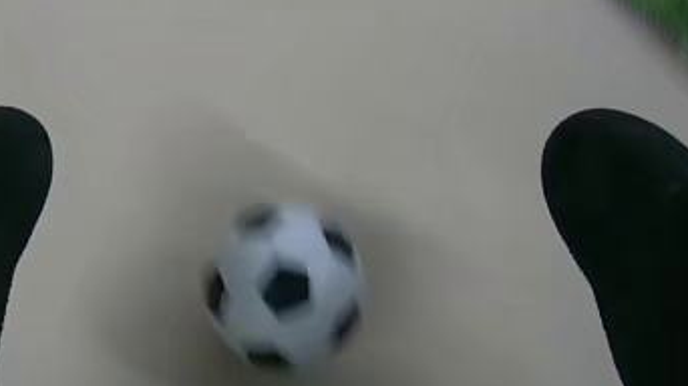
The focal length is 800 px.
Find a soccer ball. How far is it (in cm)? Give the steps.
Position in the image: (282, 278)
Edges: (284, 206), (284, 368)
Apparent size = 368 − 206 = 162 px
Physical size ≈ 2.3 cm
Depth = focal length × physical size ÷ apparent size = 800 × 2.3 ÷ 162 = 11.4 cm
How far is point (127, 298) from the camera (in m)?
0.122
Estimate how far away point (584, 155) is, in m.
0.094
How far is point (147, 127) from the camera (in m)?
0.148
